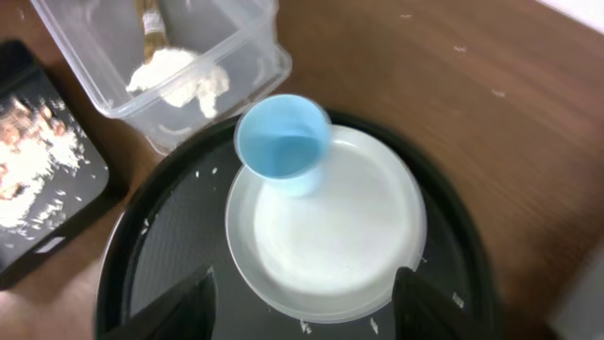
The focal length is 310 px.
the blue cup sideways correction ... 1.5 cm left
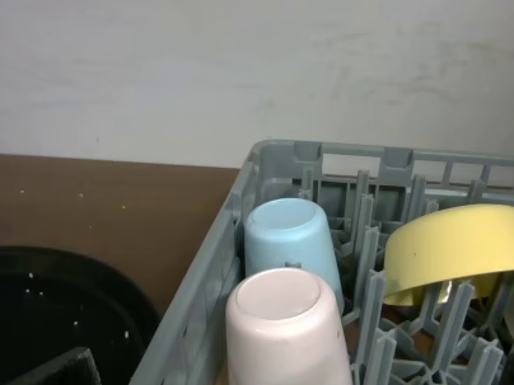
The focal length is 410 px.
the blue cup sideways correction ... 0.3 cm left
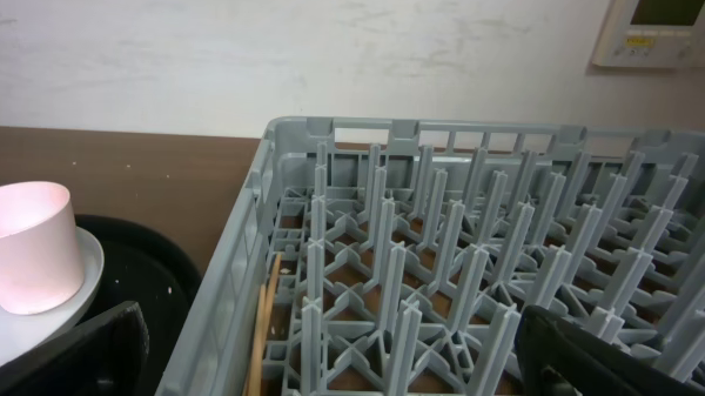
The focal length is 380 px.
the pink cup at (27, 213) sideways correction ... 24.1 cm left
